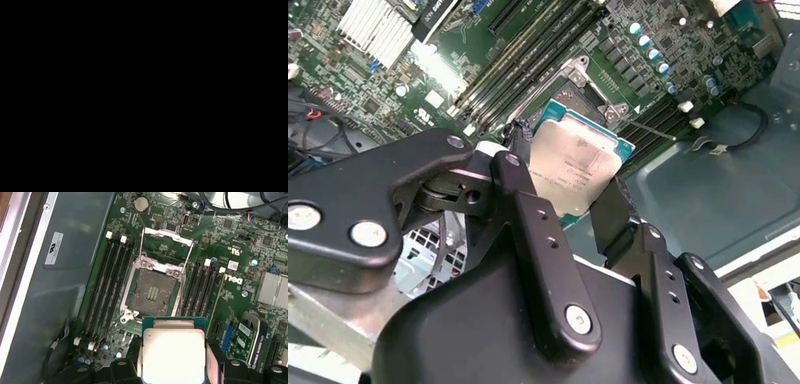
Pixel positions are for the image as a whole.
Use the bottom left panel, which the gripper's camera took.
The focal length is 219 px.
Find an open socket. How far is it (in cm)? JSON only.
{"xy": [152, 293], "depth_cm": 29.9}
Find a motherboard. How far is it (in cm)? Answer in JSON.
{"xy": [244, 260], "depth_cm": 30.0}
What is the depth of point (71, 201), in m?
0.190
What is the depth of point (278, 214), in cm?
30.4
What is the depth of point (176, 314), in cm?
29.9
